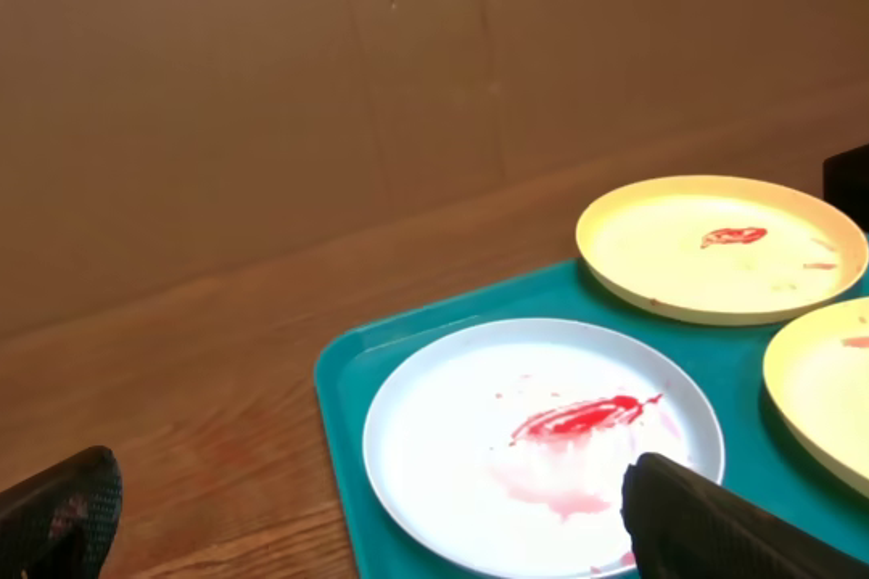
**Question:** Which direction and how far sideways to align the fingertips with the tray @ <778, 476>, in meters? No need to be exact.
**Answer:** 0.20 m right

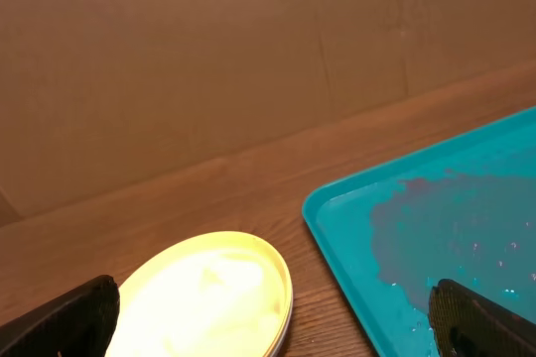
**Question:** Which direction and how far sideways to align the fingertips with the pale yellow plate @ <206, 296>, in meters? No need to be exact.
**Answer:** 0.07 m left

